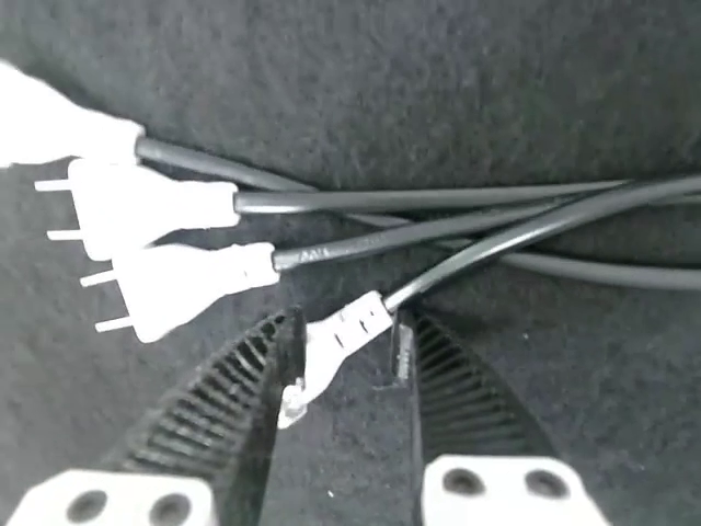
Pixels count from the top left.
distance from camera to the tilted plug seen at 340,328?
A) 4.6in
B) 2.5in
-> A
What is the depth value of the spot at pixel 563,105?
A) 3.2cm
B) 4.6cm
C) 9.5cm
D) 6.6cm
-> C
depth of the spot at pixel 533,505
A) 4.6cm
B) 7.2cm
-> B
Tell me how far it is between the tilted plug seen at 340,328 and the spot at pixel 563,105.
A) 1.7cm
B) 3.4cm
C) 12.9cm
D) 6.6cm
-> D
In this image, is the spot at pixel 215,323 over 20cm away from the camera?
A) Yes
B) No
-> B
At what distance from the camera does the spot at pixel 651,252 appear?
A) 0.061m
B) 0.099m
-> B
